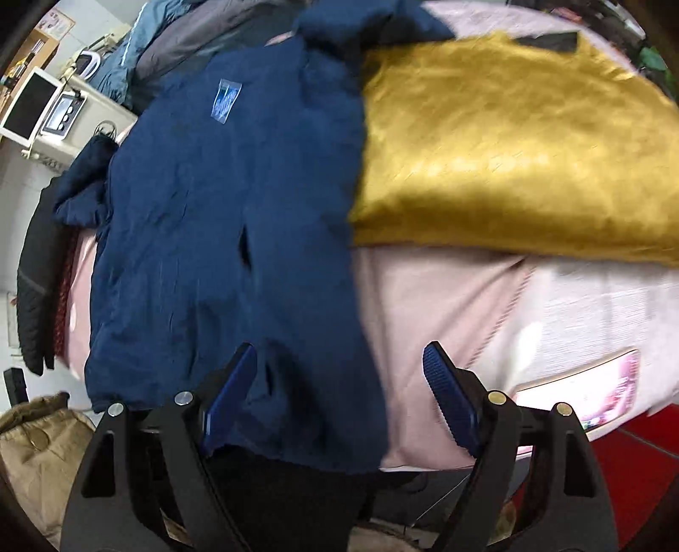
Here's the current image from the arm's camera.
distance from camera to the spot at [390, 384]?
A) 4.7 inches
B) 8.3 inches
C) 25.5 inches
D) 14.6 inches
B
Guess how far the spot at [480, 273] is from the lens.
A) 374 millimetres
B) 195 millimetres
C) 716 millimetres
B
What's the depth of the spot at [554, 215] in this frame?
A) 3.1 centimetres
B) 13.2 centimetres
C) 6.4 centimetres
B
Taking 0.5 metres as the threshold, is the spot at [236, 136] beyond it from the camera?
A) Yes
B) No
B
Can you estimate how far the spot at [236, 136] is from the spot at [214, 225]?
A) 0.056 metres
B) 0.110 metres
B
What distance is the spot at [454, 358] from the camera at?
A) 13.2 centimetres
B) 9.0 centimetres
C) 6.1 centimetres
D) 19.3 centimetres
D
